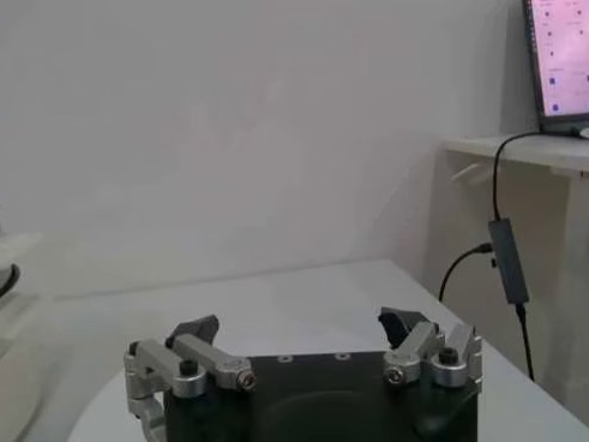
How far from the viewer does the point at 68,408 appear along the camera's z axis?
0.412m

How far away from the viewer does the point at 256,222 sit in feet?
2.370

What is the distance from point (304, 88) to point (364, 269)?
1.113ft

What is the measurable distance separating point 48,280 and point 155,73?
0.406m

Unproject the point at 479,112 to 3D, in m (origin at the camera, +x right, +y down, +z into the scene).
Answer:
(0.339, -0.199, 0.741)

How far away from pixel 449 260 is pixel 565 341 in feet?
0.767

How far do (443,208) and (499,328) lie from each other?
258mm

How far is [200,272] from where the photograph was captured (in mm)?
729

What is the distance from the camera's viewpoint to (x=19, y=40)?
22.51 inches

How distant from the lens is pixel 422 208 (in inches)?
30.47

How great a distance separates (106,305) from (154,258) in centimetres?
11.2

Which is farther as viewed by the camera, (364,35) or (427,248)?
(427,248)

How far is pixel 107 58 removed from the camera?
1.972ft

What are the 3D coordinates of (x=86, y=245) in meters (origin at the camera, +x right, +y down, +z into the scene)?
(-0.364, 0.043, 0.676)

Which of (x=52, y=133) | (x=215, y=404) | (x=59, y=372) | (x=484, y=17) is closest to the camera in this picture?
(x=215, y=404)

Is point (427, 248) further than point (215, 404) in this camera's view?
Yes

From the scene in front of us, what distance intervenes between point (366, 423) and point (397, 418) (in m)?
0.011

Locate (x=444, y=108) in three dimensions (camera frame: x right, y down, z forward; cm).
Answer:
(27.0, -20.2, 72.7)

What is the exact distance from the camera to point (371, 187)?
74.4 cm

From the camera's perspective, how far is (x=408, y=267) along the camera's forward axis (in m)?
0.804

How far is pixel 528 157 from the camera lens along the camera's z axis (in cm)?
53.3

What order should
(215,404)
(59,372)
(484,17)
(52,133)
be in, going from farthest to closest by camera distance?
(484,17), (52,133), (59,372), (215,404)
